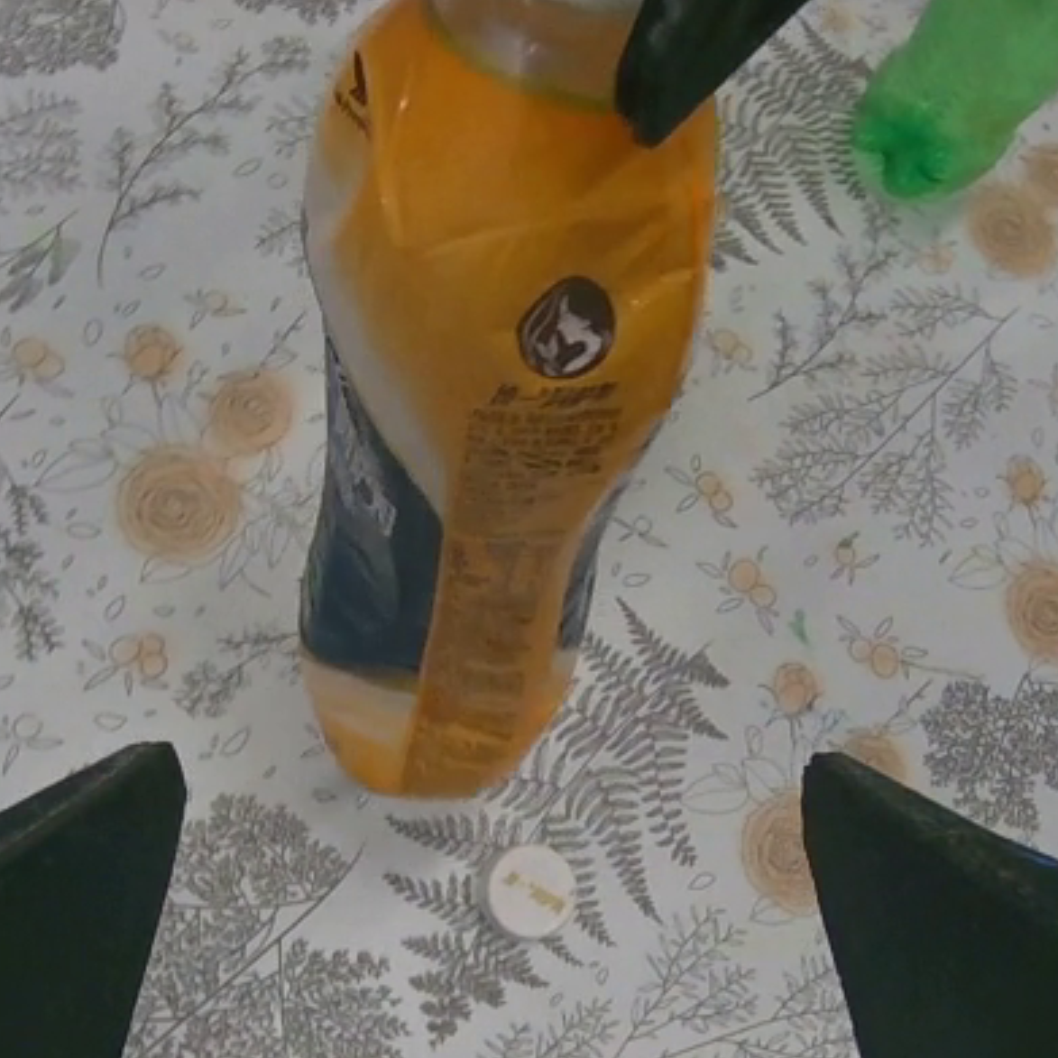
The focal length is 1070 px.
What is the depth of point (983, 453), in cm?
42.1
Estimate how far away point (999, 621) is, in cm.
40.3
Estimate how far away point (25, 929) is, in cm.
10.3
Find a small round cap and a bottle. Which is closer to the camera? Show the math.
Small round cap: at (529, 880), depth ≈ 32.9 cm
Bottle: at (991, 52), depth ≈ 37.5 cm
Comparison: 32.9 < 37.5
Closer to the camera: small round cap
